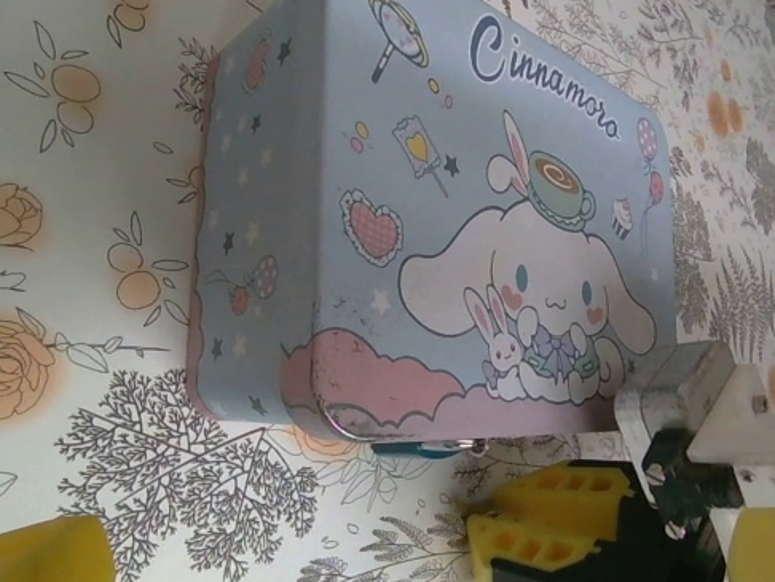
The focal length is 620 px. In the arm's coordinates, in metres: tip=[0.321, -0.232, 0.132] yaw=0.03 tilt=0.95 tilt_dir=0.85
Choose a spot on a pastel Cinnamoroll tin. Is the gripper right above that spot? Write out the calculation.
Pastel Cinnamoroll tin: at (434, 169)
Going straight down, the gripper lands at: (138, 489)
Gap right in the picture ≈ 0.044 m
Gap up in the picture ≈ 0.085 m
Picture right, in the arm's axes = (cos(yaw), sin(yaw)) = (cos(0.03), sin(0.03)) = (1.000, 0.030)
Picture up, in the arm's axes = (-sin(yaw), cos(yaw)) = (-0.030, 1.000)
Move = gap right · picture right + gap up · picture up = 0.044 · (1.000, 0.030) + 0.085 · (-0.030, 1.000) = (0.041, 0.086) m
Target = tip + move = (0.321, -0.232) + (0.041, 0.086) = (0.362, -0.146) m
Length of the move = √(0.041² + 0.086²) = 0.095 m
Lined up (within 0.02 m)? 0.095 ≥ 0.02, so no
